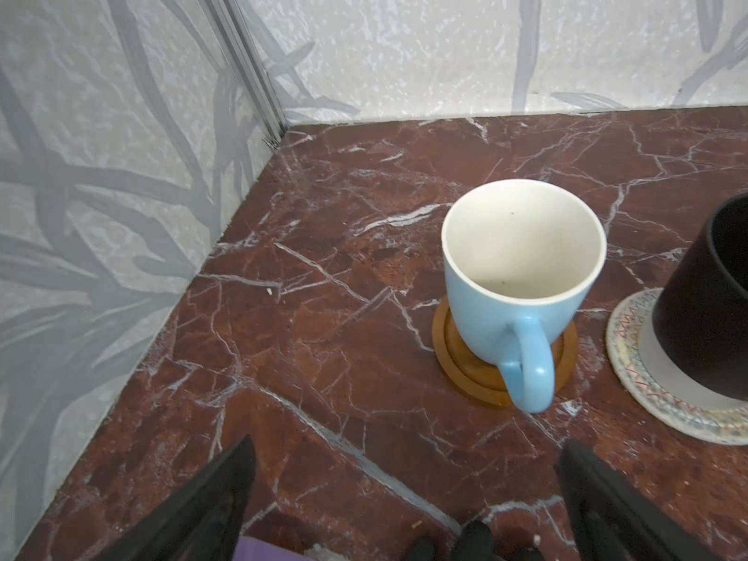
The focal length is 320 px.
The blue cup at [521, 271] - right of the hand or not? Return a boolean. true
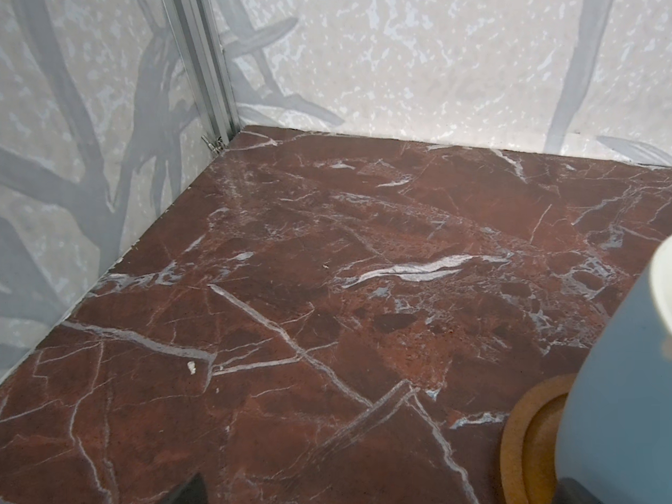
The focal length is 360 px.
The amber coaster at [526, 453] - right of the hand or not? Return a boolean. true
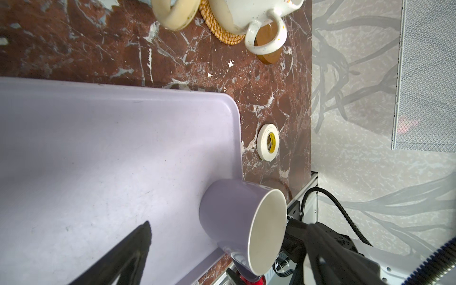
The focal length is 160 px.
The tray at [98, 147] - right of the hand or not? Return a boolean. false
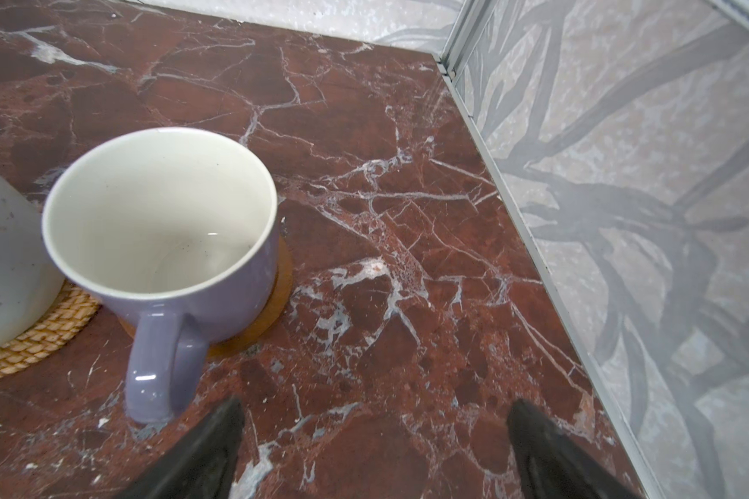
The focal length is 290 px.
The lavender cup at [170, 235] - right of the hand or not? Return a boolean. false
